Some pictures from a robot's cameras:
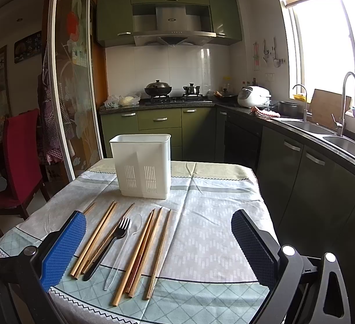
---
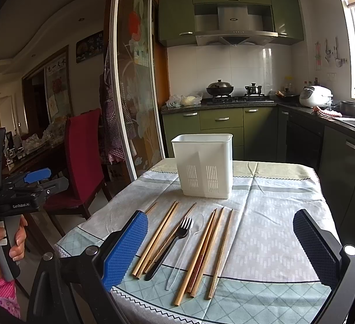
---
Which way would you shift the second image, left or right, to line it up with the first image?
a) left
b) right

a

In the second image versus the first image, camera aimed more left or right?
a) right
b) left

b

